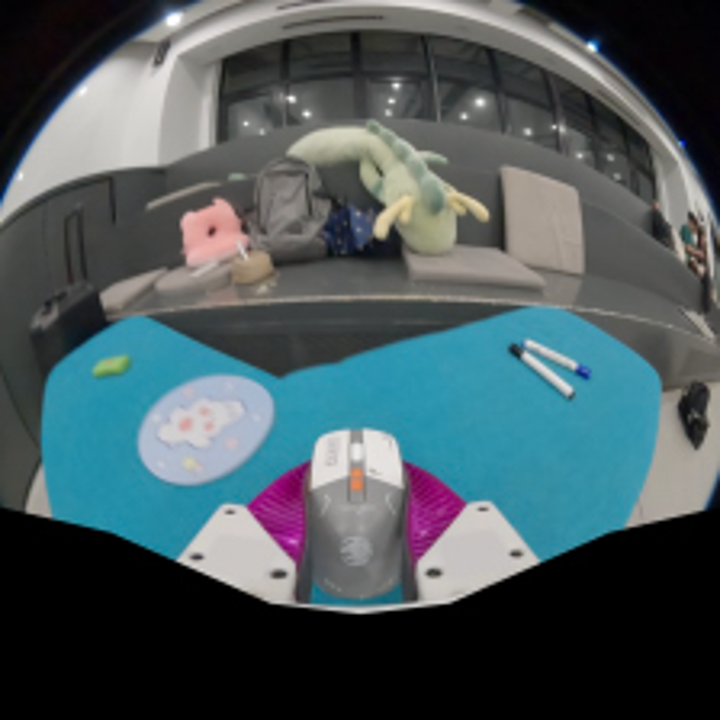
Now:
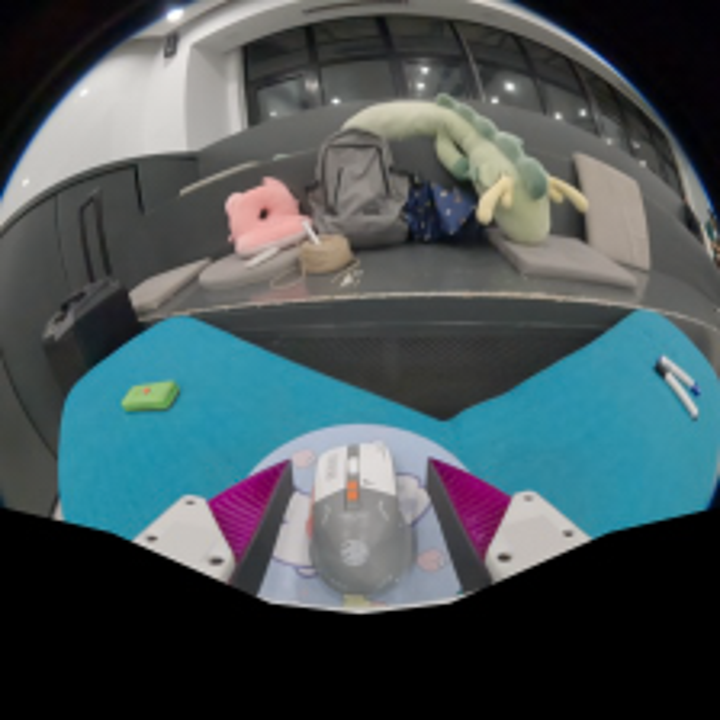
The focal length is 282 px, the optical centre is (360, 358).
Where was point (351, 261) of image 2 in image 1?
[271, 274]
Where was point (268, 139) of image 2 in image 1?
[228, 158]
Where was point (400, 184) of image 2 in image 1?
[321, 207]
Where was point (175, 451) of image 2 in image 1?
[123, 396]
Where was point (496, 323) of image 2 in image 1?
[374, 320]
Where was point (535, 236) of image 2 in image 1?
[437, 247]
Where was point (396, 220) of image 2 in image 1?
[315, 238]
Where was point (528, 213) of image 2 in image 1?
[428, 227]
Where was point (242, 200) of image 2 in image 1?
[195, 219]
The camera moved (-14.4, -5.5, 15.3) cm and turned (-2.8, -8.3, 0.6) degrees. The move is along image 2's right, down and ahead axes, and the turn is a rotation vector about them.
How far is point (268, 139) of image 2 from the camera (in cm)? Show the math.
In image 1: (228, 158)
Lens distortion: too large to triangulate
Estimated depth ≈ 122.9 cm
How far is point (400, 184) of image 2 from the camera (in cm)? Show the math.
In image 1: (321, 207)
Lens distortion: too large to triangulate
Estimated depth ≈ 78.5 cm
